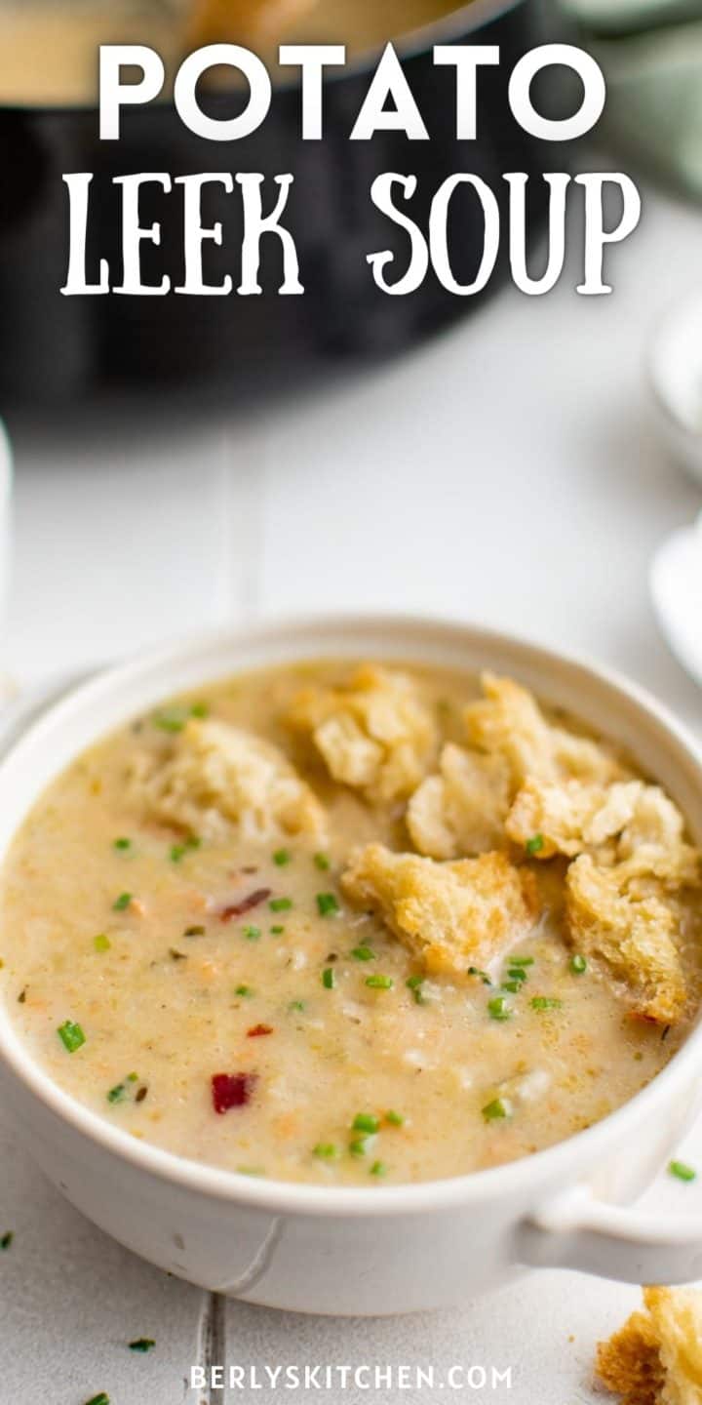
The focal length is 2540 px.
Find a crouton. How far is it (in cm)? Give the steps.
Position in the image: (446, 905)
Edge pixels: (341, 880), (531, 925)
Span in pixels = √((531 - 341)² + (925 - 880)²) = 195 px
True span ≈ 3.5 cm
Depth = focal length × true span / span in pixels = 2540 × 3.5 / 195 = 45.6 cm
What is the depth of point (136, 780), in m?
0.496
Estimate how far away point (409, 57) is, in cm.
57.9
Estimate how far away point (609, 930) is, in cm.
45.2
